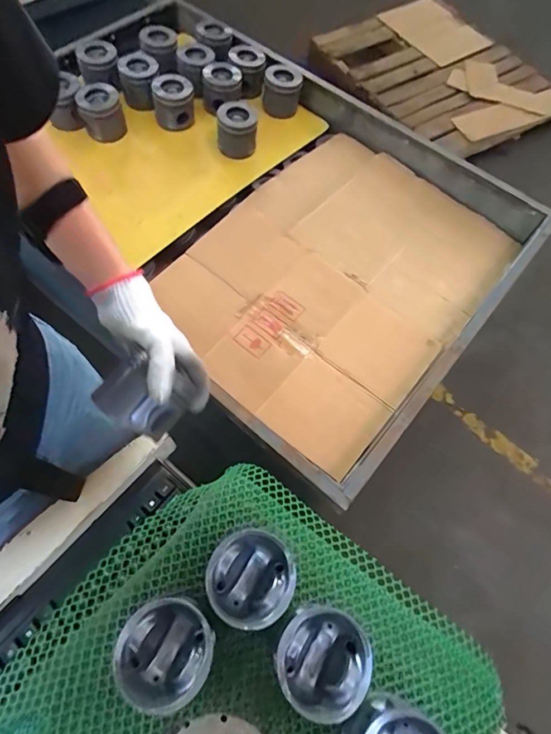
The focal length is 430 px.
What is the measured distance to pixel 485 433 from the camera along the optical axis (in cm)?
136.0

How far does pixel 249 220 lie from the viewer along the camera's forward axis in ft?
2.819

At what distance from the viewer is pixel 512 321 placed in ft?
5.350

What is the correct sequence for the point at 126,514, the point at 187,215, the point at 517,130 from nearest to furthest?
the point at 126,514
the point at 187,215
the point at 517,130

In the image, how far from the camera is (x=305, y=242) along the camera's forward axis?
0.850 m

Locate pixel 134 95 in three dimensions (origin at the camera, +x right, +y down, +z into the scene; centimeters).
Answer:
(-30.8, -59.4, 93.9)

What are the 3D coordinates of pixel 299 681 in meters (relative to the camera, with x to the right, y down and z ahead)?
(0.022, 0.297, 0.404)

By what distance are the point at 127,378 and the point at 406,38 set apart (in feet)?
7.920

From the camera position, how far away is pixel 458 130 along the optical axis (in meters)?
1.827

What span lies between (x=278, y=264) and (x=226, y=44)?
0.604m

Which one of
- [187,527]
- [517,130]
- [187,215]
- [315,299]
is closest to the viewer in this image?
[187,527]

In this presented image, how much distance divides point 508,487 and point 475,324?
811 mm

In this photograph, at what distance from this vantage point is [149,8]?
1.098 meters

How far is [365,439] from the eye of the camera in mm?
721

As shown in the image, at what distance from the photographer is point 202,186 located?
3.055 ft

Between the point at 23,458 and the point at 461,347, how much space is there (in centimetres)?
64.5

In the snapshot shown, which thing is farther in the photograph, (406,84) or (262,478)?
(406,84)

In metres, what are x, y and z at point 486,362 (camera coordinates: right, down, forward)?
(0.769, -0.017, 1.571)

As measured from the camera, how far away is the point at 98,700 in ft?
1.366

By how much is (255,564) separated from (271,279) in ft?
1.674

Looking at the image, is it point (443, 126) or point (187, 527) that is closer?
point (187, 527)

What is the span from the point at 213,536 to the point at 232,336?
36.8cm

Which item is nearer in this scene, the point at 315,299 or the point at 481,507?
the point at 315,299
